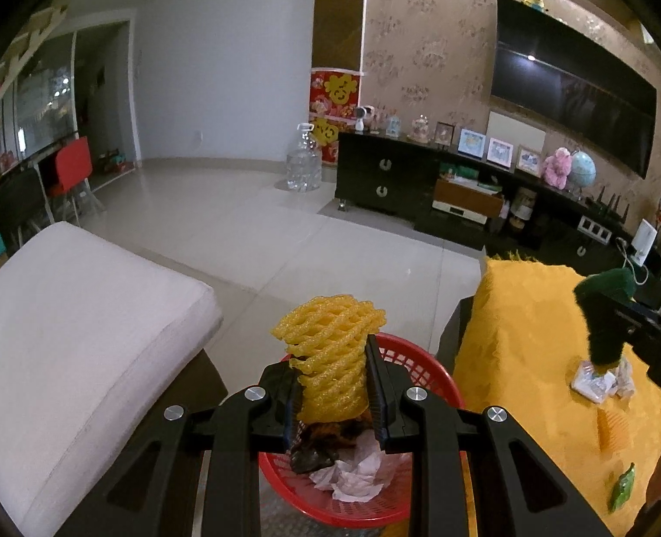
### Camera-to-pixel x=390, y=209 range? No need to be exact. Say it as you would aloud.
one thousand three hundred four millimetres

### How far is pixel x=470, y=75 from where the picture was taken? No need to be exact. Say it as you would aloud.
one thousand sixty-one millimetres

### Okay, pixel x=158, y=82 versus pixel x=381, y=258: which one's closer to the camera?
pixel x=381, y=258

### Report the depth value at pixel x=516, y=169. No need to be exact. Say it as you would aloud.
nine hundred seventy millimetres

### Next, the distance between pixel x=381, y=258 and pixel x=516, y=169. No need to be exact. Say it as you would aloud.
seven hundred ninety-two millimetres

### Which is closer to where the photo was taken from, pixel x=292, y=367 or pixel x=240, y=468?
pixel x=240, y=468

